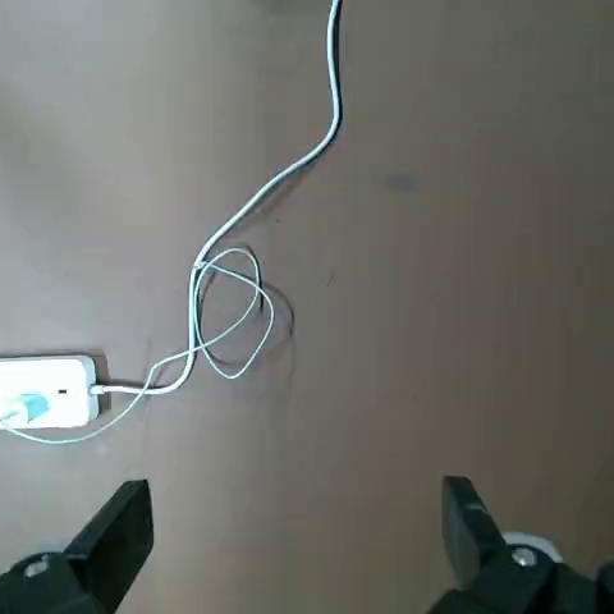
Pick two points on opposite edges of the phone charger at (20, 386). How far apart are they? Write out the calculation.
Real size ~ 8.8 cm
Edges: (19, 359), (22, 428)
Size in pixels = sqrt((22 - 19)**2 + (428 - 359)**2) = 69 px
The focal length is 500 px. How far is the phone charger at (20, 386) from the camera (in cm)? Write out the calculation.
Distance = focal length * real size / size in pixels = 500 * 8.8 / 69 = 63.8 cm
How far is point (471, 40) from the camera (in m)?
0.596
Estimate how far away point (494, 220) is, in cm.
61.7
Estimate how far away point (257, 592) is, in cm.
67.4
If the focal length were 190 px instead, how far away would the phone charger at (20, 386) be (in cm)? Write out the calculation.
Distance = focal length * real size / size in pixels = 190 * 8.8 / 69 = 24.2 cm
